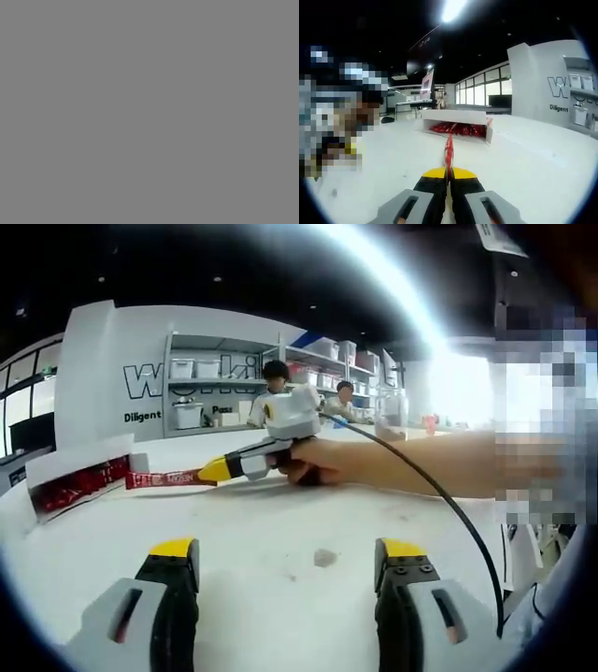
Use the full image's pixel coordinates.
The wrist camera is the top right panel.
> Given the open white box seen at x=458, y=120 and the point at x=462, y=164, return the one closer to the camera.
point at x=462, y=164
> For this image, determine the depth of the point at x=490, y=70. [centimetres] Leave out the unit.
331.5
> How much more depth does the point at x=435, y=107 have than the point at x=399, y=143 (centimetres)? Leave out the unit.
64.0
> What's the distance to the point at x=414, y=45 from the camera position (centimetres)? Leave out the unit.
76.7
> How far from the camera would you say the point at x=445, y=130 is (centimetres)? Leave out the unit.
34.4
